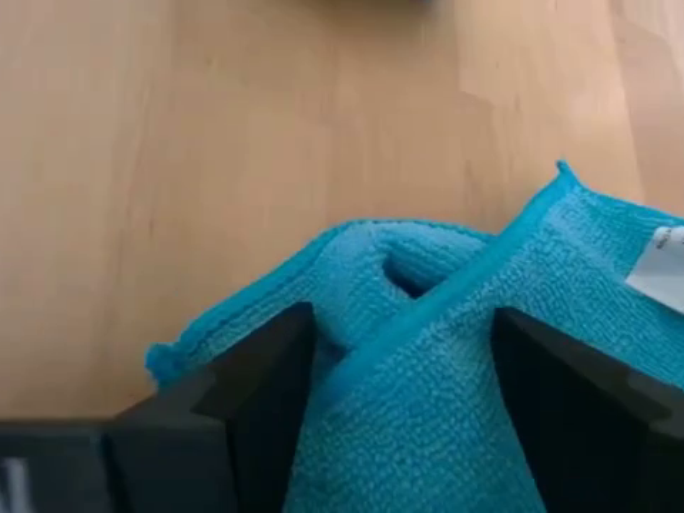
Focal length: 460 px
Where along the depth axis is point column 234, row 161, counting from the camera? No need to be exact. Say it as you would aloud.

twelve centimetres

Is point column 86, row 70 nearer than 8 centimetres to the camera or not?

nope

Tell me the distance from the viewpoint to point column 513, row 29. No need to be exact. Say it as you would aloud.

eighteen centimetres

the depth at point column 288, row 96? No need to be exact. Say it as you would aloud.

thirteen centimetres

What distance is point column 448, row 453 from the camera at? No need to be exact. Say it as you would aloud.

ten centimetres

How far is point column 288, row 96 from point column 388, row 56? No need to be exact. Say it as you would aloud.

four centimetres

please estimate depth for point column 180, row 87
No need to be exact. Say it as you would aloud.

twelve centimetres

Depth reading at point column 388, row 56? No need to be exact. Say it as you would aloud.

fifteen centimetres

